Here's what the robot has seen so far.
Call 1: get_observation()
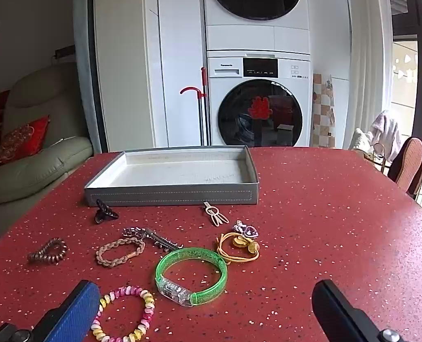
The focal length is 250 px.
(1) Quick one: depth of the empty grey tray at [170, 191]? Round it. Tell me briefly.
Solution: Roughly 0.38 meters.
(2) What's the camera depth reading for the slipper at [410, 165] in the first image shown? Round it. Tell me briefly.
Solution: Depth: 0.74 meters.
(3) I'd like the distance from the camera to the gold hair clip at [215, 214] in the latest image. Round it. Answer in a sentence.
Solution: I'd say 0.36 meters.
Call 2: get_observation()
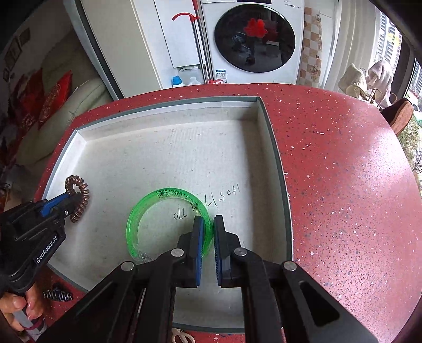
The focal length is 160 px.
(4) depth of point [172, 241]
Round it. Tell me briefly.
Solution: Approximately 0.13 meters.
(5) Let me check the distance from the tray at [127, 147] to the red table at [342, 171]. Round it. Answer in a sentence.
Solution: I'd say 0.27 meters.
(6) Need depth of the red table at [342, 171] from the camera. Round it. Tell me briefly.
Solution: 0.14 meters, roughly.
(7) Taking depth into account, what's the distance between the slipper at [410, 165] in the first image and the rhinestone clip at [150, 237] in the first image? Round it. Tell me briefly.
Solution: 0.95 meters or so.
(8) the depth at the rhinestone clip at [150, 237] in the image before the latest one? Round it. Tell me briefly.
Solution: Close to 0.31 meters.
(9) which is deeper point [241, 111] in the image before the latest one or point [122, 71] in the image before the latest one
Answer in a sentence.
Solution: The farther one is point [241, 111] in the image before the latest one.
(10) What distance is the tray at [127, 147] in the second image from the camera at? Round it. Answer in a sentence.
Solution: The tray at [127, 147] in the second image sits about 0.19 meters away.
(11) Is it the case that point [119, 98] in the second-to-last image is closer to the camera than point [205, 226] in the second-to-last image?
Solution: No
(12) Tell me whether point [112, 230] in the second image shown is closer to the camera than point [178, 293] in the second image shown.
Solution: No
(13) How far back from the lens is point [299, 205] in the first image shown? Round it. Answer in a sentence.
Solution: It's about 0.38 meters away.
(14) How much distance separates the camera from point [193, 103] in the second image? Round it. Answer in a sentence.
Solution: It's roughly 0.17 meters from the lens.
